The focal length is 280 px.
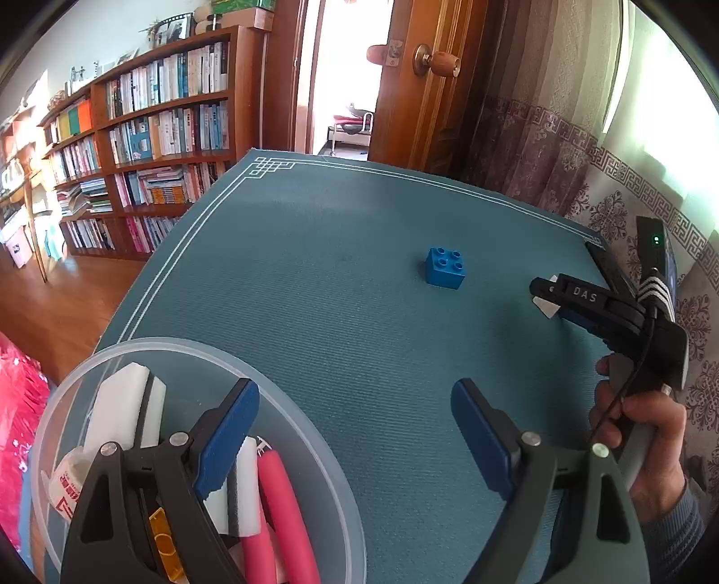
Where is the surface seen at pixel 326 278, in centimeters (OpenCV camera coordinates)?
(-2.4, -2.5, 23.7)

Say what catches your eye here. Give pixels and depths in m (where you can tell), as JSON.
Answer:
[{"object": "yellow brick", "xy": [164, 535]}, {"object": "teal mat", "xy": [315, 279], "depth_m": 0.235}, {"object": "blue brick", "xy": [445, 267], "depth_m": 0.237}, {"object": "clear round tub", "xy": [315, 454]}]

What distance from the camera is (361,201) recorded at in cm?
33.2

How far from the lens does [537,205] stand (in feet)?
1.658

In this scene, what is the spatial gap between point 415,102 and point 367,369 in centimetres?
51.5

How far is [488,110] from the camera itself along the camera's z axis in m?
0.620

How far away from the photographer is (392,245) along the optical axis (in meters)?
0.279

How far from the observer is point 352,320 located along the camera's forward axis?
211mm

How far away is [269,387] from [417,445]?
0.098 m

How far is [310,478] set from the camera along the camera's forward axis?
114 mm

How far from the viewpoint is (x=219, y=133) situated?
0.805 meters

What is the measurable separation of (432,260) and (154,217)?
1.393 metres

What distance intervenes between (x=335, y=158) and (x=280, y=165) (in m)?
0.099

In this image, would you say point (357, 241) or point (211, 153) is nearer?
point (357, 241)

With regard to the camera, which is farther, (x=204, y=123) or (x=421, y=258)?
(x=204, y=123)

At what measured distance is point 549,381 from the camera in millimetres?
194

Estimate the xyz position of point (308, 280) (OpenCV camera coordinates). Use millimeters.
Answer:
(-39, -23, 233)

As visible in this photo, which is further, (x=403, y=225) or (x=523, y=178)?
(x=523, y=178)
